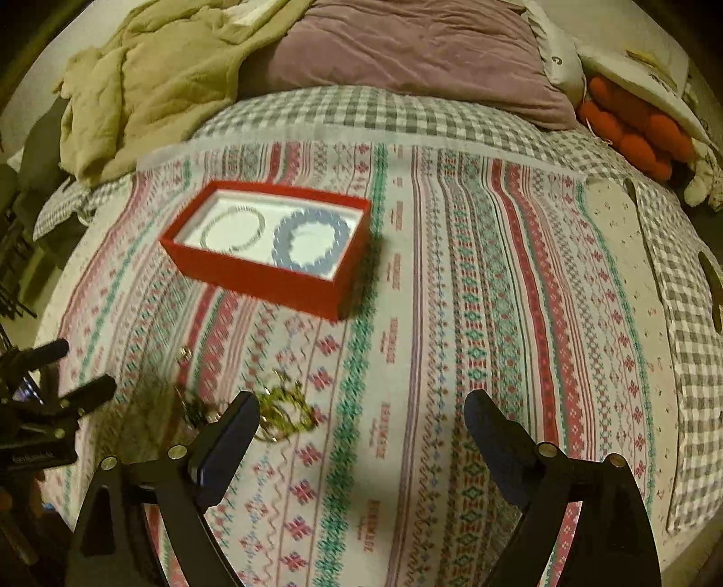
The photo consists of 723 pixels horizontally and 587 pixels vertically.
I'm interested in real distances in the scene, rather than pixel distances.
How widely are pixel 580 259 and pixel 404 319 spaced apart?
239mm

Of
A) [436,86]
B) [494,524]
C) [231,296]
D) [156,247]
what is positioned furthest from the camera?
[436,86]

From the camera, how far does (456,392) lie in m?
0.192

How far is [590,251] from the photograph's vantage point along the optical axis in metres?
0.258

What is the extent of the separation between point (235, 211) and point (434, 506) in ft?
0.997

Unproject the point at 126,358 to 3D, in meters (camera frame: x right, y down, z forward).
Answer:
(-0.234, 0.040, 0.201)

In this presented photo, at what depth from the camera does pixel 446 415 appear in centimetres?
18.5

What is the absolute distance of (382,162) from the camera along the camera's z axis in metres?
0.327

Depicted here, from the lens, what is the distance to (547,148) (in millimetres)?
345

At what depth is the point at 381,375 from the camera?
20.1cm

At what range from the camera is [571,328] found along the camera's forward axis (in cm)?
21.6

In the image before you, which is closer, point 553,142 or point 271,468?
point 271,468

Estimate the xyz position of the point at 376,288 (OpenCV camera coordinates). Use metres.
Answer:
(0.012, -0.026, 0.244)

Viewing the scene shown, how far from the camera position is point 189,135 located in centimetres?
34.6

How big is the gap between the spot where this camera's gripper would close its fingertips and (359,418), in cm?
6.7

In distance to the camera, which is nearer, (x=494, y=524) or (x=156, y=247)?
(x=494, y=524)

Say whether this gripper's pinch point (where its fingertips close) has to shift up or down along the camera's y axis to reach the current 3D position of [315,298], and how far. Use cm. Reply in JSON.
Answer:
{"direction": "up", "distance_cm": 5.1}

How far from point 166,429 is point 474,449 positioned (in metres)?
0.244

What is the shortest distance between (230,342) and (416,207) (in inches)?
8.99

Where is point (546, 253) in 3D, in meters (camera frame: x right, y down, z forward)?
(0.208, -0.072, 0.259)

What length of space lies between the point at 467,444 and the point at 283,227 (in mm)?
226

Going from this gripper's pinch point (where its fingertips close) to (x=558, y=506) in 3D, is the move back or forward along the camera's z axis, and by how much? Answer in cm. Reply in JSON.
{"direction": "back", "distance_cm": 8.5}

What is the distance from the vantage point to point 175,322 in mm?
222

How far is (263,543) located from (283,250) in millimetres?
225

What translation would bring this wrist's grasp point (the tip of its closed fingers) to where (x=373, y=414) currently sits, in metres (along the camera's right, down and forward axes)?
(0.007, 0.031, 0.059)

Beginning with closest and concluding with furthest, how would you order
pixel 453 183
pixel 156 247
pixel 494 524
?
pixel 494 524
pixel 156 247
pixel 453 183

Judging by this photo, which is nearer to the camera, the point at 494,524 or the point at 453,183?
the point at 494,524
